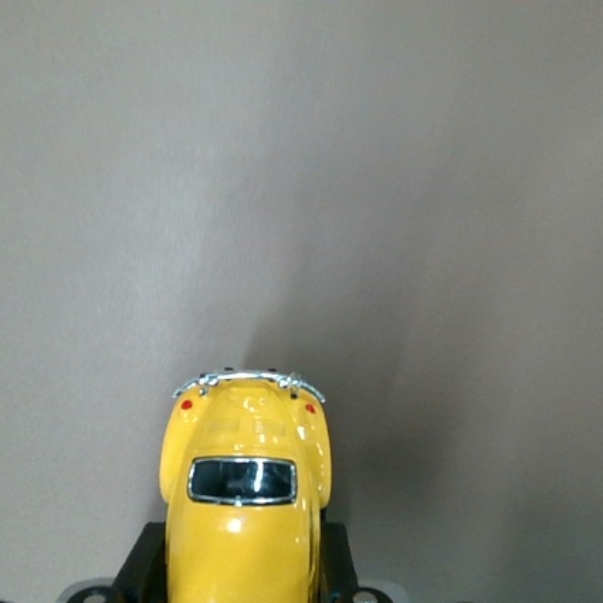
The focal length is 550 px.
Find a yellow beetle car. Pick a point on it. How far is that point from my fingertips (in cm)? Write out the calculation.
Where the fingertips would meet: pixel (243, 554), depth ≈ 16.4 cm
Yellow beetle car: pixel (247, 443), depth ≈ 13.8 cm
Ahead = object depth - fingertip depth = 13.8 - 16.4 = -2.6 cm
Right of the fingertips ≈ 0.3 cm
Down from the fingertips ≈ -3.8 cm
Total distance = √(ahead² + right² + down²) = √((-2.6)² + 0.3² + (-3.8)²) = 4.6 cm
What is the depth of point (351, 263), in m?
0.243
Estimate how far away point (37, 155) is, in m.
0.231
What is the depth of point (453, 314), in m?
0.247
